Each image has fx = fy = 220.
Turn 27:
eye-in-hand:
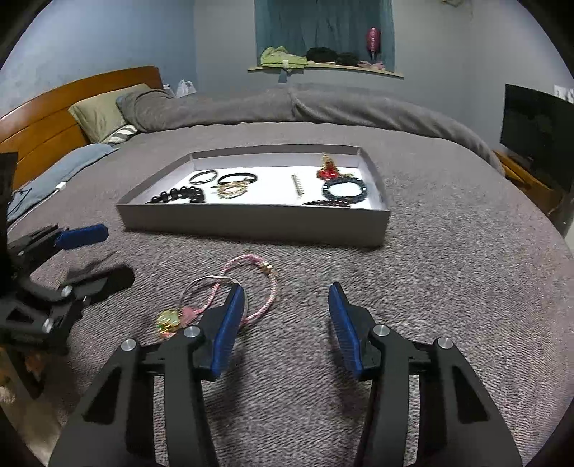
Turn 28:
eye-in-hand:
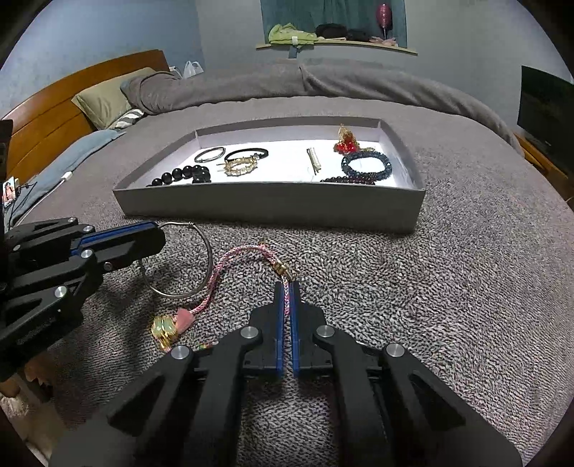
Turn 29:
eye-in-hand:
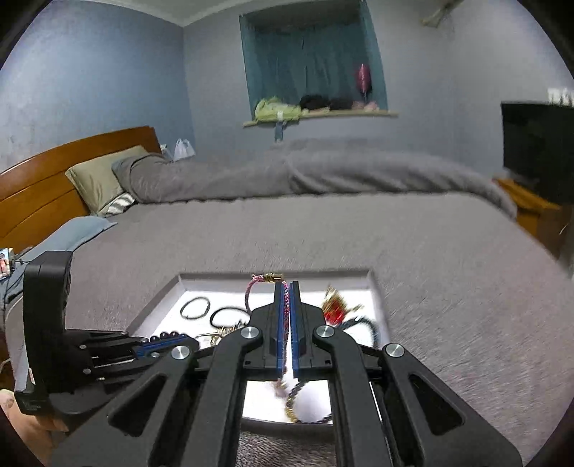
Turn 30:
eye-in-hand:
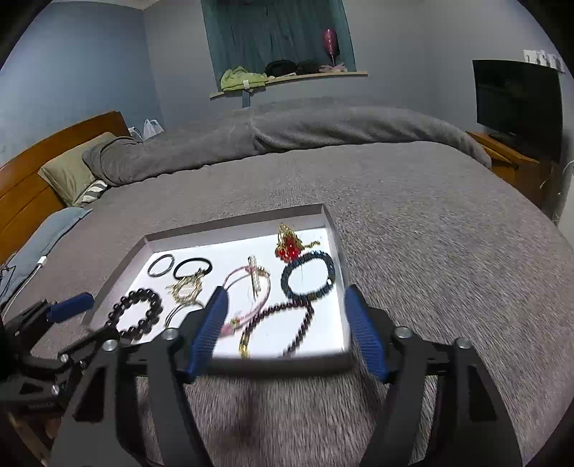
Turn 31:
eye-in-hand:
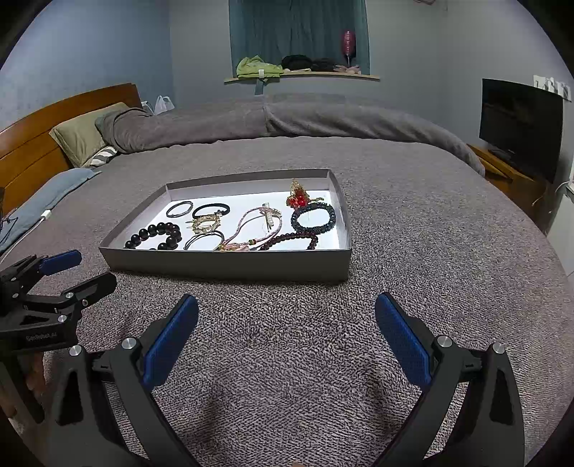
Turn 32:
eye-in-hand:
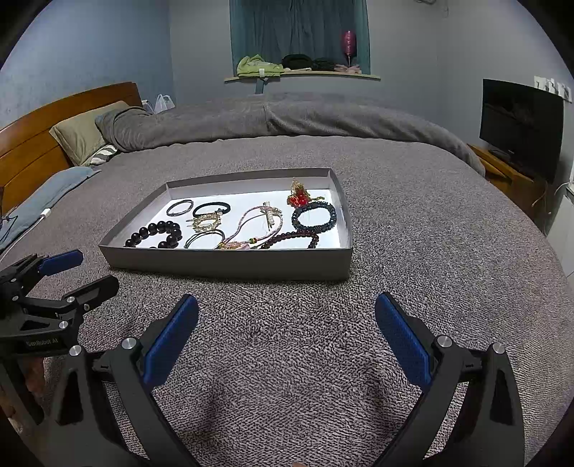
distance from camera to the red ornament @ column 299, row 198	30 centimetres
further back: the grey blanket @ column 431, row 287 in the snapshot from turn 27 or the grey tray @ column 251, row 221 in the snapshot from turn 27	the grey tray
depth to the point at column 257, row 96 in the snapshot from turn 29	208 centimetres
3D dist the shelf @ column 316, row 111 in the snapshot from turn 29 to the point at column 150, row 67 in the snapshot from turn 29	182 centimetres
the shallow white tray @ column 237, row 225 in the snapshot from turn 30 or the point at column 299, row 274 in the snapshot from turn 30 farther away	the shallow white tray @ column 237, row 225 in the snapshot from turn 30
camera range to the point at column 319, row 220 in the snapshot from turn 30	28 centimetres
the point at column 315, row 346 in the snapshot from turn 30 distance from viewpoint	16 centimetres
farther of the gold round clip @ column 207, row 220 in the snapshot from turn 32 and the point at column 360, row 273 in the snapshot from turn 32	the gold round clip @ column 207, row 220 in the snapshot from turn 32
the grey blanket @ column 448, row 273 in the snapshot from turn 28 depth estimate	11 centimetres
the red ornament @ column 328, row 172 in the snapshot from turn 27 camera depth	29 centimetres
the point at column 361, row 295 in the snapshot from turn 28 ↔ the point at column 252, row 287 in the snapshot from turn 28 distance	6 centimetres
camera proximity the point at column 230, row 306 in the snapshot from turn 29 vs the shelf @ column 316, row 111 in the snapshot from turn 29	the point at column 230, row 306 in the snapshot from turn 29
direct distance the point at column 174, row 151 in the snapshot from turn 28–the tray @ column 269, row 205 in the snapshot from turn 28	23 centimetres
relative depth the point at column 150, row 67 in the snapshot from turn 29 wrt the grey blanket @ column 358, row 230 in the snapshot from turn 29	98 centimetres
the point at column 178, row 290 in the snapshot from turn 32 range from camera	19 centimetres
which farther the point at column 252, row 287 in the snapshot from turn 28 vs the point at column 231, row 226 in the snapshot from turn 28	the point at column 231, row 226 in the snapshot from turn 28
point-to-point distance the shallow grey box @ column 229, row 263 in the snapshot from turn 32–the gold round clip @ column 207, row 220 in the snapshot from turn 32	13 centimetres
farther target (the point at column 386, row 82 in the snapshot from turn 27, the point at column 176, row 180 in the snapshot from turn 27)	the point at column 386, row 82 in the snapshot from turn 27
